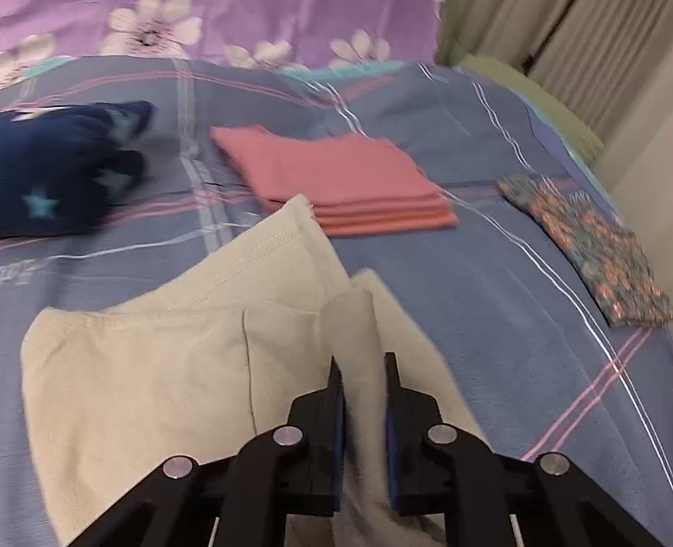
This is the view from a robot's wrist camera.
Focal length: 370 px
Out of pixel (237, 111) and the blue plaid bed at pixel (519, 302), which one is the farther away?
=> pixel (237, 111)
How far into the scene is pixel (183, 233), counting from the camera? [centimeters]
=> 27.4 cm
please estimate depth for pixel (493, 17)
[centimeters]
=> 102.6 cm
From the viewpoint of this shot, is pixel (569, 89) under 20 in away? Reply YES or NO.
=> NO
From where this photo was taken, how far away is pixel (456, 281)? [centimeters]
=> 31.4 cm
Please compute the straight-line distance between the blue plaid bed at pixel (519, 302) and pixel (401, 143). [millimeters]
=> 384 mm
